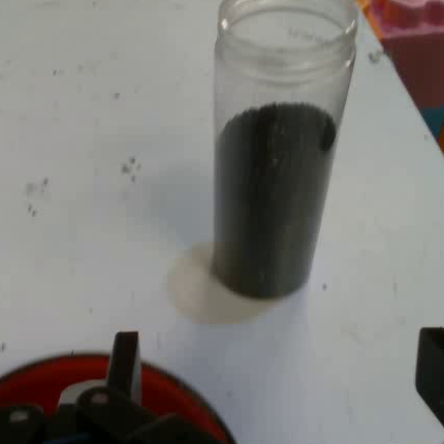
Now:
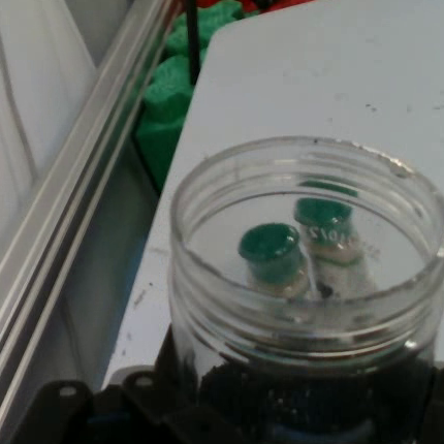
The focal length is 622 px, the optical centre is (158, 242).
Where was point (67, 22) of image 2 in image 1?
out of view
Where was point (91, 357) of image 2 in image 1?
out of view
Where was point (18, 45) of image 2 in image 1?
out of view
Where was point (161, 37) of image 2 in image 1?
out of view
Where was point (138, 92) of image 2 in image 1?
out of view
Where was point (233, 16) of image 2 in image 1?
out of view
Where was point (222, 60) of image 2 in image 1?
out of view
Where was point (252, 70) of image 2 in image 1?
out of view
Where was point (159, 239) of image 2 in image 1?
out of view
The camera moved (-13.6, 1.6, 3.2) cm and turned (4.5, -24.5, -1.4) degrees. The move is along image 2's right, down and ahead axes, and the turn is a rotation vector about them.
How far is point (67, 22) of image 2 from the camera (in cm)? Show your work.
Match in image 1: out of view, so can't triangulate
Depth by eye ~ 90.5 cm
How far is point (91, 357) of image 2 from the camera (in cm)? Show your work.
Match in image 1: out of view, so can't triangulate
Depth by eye ~ 86.9 cm
